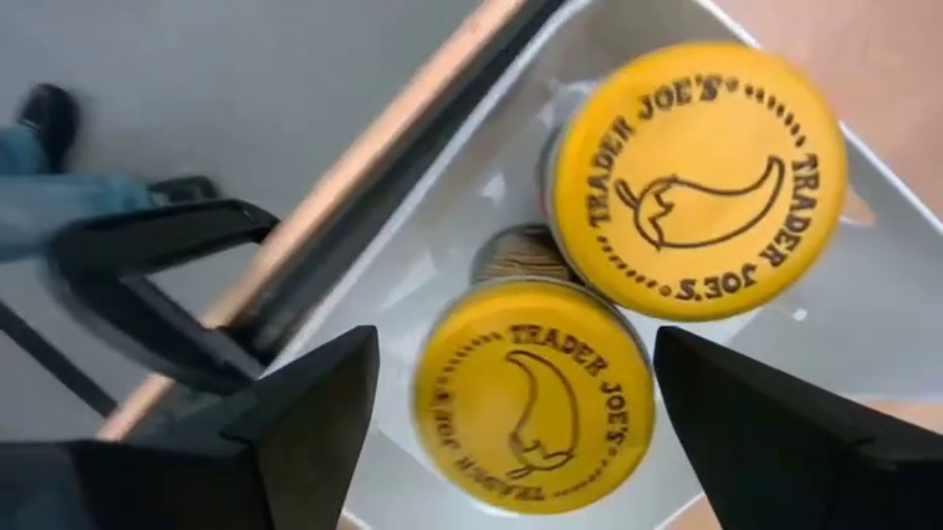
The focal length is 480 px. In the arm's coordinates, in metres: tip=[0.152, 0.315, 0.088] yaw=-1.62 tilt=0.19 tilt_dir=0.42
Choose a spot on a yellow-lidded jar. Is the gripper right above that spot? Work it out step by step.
Yellow-lidded jar: at (534, 396)
Spot straight below the gripper: (519, 352)
Offset right in the picture ≈ 0.003 m
Offset up in the picture ≈ -0.001 m
Picture right, in the arm's axes = (cos(yaw), sin(yaw)) = (cos(-1.62), sin(-1.62)) = (-0.049, -0.999)
Picture up, in the arm's axes = (-sin(yaw), cos(yaw)) = (0.999, -0.049)
Move = offset right · picture right + offset up · picture up = 0.003 · (-0.049, -0.999) + (-0.001) · (0.999, -0.049) = (-0.001, -0.003) m
New position = tip + move = (0.152, 0.315) + (-0.001, -0.003) = (0.151, 0.312) m
Distance to move = √((-0.001)² + (-0.003)²) = 0.003 m
Lined up (within 0.02 m)? 0.003 < 0.02, so yes
